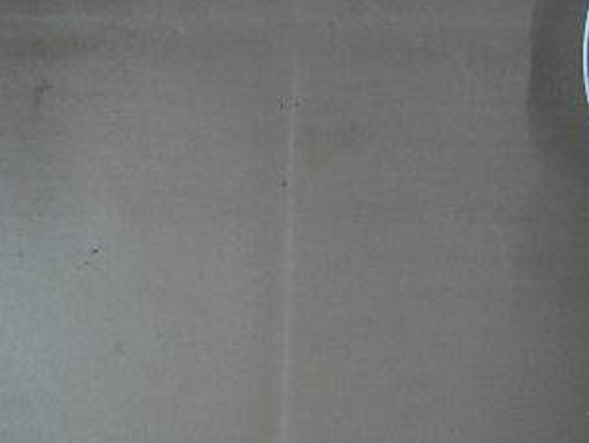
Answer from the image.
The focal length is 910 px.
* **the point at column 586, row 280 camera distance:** 46.6 cm
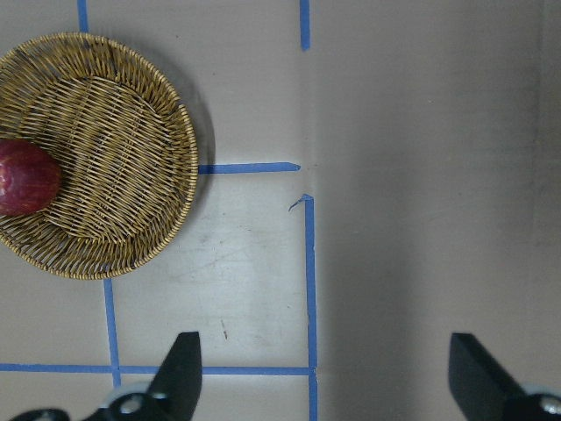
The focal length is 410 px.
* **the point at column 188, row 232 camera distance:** 45.4 cm
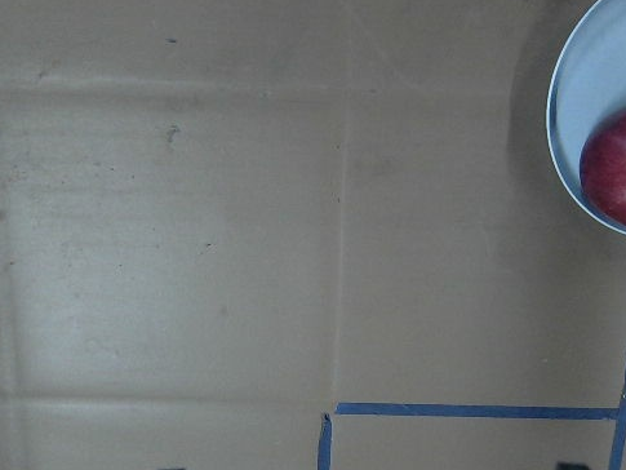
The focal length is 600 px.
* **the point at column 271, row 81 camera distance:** 41.6 cm
